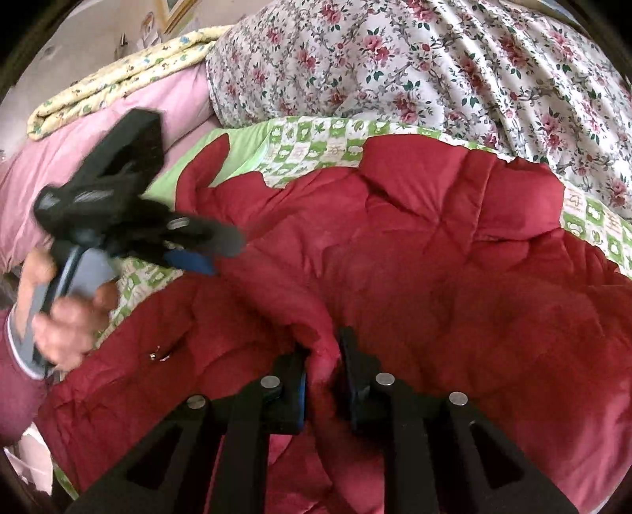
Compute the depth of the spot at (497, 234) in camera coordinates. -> Approx. 18.8 centimeters.
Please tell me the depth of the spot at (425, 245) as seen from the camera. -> Approx. 20.9 centimeters.
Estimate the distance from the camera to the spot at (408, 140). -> Approx. 25.6 centimeters.
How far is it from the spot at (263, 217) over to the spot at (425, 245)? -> Approx. 17.0 centimeters.
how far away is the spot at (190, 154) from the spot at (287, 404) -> Approx. 76.8 centimeters.
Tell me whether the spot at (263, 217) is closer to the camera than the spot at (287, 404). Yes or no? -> No.
